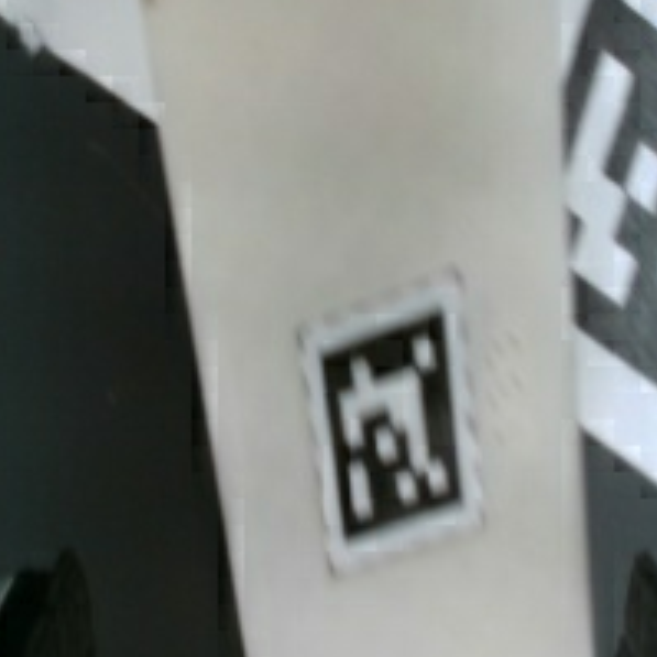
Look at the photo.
Query: The spot at pixel <222, 74> or the spot at pixel <146, 222>: which one is nearer the camera?
Result: spot at pixel <222, 74>
Query: Guess how far the block at <368, 364> is from the lens. Answer in cm.
Result: 8.7
Query: which one closer to camera, the spot at pixel <298, 113> or the spot at pixel <625, 150>?
Result: spot at pixel <298, 113>
Query: Compute the depth of the spot at pixel <21, 216> in camera coordinates. Answer in cm.
Result: 11.2
